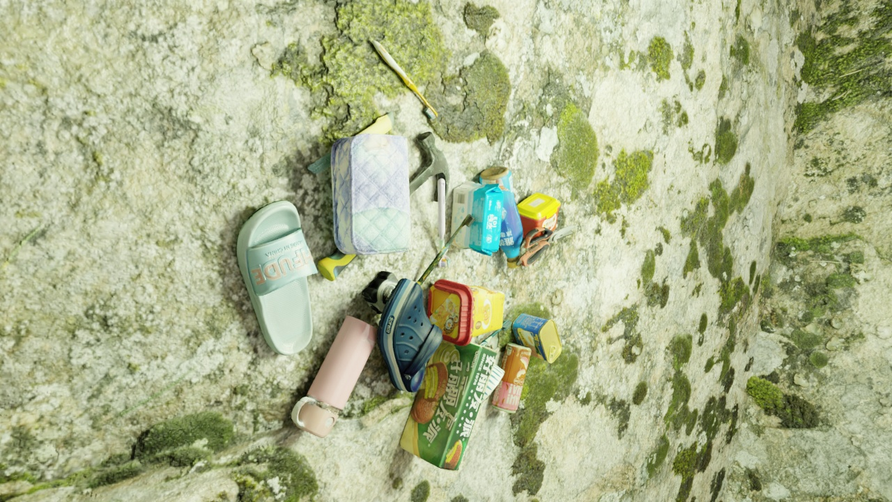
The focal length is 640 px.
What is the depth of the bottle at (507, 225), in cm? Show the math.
Opposite edges: (488, 167), (517, 266)
True size across the view ≈ 21.2 cm
Size in the image = sqrt((517 - 488)^2 + (266 - 167)^2) = 103 px
Depth = focal length * true size / size in the image = 640 * 21.2 / 103 = 131.7 cm
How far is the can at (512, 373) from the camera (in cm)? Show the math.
Opposite edges: (519, 345), (502, 410)
True size across the view ≈ 15.0 cm
Size in the image = sqrt((519 - 502)^2 + (410 - 345)^2) = 67 px
Depth = focal length * true size / size in the image = 640 * 15.0 / 67 = 143.3 cm
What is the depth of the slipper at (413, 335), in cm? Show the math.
Opposite edges: (403, 278), (416, 392)
True size across the view ≈ 20.0 cm
Size in the image = sqrt((416 - 403)^2 + (392 - 278)^2) = 115 px
Depth = focal length * true size / size in the image = 640 * 20.0 / 115 = 111.3 cm
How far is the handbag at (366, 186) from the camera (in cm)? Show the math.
Opposite edges: (368, 133), (373, 254)
True size across the view ≈ 19.4 cm
Size in the image = sqrt((373 - 368)^2 + (254 - 133)^2) = 121 px
Depth = focal length * true size / size in the image = 640 * 19.4 / 121 = 102.6 cm
